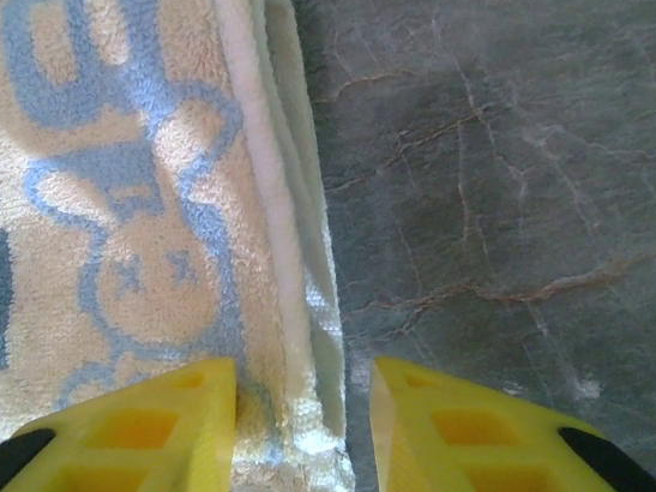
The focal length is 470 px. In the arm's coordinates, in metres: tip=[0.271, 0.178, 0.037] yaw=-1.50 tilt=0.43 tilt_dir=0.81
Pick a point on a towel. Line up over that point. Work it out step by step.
Towel: pixel (118, 195)
Going straight down, the gripper lands at: (304, 378)
Error right in the image ≈ -0.043 m
Error up in the image ≈ 0.036 m
Image right, in the arm's axes = (cos(yaw), sin(yaw)) = (cos(-1.50), sin(-1.50)) = (0.071, -0.997)
Image up, in the arm's axes = (-sin(yaw), cos(yaw)) = (0.997, 0.071)
Move = error right × image right + error up × image up = -0.043 × (0.071, -0.997) + 0.036 × (0.997, 0.071) = (0.033, 0.045) m
Target = tip + move = (0.271, 0.178) + (0.033, 0.045) = (0.304, 0.223) m
Length of the move = √(0.033² + 0.045²) = 0.056 m
Already lined up (within 0.02 m)? 0.056 ≥ 0.02, so no
